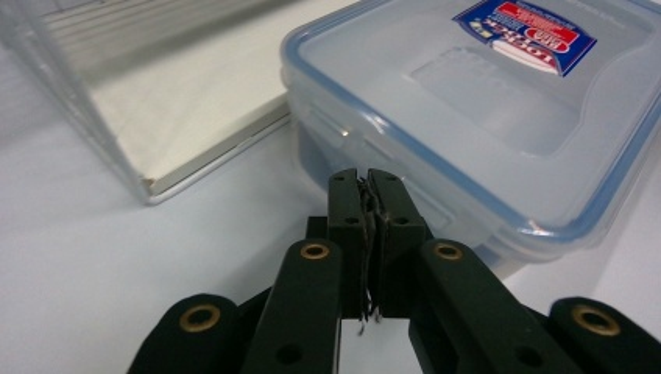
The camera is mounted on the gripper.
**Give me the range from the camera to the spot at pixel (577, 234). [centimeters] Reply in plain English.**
The distance between the lens and the spot at pixel (577, 234) is 8.8 cm.

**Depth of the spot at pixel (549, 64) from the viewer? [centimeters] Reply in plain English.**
From where the picture was taken, the spot at pixel (549, 64) is about 13.3 cm away.

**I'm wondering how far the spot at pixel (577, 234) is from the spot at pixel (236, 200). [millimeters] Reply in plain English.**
The 3D distance between the spot at pixel (236, 200) and the spot at pixel (577, 234) comes to 132 mm.

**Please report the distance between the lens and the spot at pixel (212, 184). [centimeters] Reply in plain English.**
The range from the camera to the spot at pixel (212, 184) is 16.5 cm.

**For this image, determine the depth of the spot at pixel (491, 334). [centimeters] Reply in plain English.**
The range from the camera to the spot at pixel (491, 334) is 4.9 cm.

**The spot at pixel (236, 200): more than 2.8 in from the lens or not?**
Yes.

